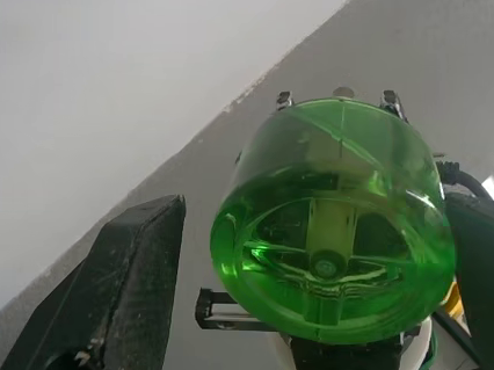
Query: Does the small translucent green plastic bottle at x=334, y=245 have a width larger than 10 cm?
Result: No.
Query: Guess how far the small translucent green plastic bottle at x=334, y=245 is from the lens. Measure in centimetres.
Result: The small translucent green plastic bottle at x=334, y=245 sits about 8.8 cm away.
